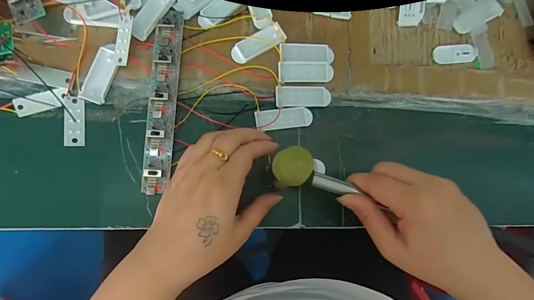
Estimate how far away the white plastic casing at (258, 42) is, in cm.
32.3
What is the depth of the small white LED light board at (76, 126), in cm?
29.0
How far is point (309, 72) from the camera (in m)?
0.324
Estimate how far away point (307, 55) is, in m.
0.325
